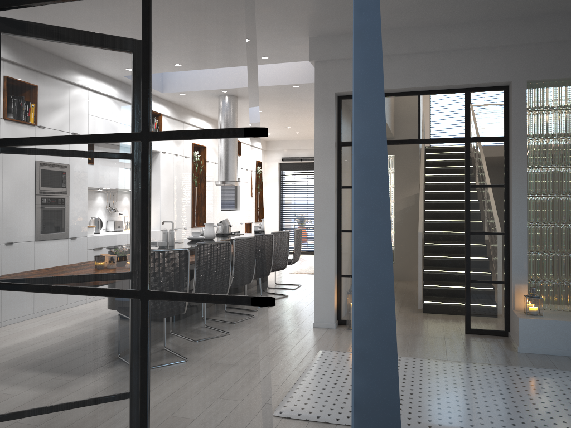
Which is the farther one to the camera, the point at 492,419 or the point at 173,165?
the point at 492,419

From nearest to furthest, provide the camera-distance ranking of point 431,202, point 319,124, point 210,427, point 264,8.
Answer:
point 210,427 → point 264,8 → point 319,124 → point 431,202

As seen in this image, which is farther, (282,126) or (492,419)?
(282,126)

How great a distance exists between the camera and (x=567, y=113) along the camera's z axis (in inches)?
201

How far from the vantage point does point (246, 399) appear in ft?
4.92

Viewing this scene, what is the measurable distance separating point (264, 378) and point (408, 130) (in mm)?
4585

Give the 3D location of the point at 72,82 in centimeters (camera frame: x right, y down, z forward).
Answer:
(-73, -40, 169)

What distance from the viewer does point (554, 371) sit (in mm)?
4117

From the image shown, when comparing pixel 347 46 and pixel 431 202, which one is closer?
pixel 347 46

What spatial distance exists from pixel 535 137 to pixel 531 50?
900 millimetres

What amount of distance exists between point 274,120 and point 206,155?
31.9ft

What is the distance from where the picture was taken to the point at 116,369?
5.33 feet

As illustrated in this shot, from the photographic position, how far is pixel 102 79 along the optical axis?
1.66m

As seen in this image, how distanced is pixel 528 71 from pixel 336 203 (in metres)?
2.45

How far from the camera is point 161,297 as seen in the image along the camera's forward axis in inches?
62.1

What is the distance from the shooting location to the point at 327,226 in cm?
568

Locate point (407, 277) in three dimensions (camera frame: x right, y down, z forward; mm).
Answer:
(2310, 1449, 9329)

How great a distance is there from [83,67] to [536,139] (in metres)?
4.81

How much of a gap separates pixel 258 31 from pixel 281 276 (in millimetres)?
5494

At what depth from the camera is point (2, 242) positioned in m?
1.76

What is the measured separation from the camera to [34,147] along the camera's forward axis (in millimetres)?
1730

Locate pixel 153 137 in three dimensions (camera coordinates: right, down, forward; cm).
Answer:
(-43, -21, 159)

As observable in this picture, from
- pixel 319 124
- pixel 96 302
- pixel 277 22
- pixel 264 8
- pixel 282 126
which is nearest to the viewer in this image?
pixel 96 302
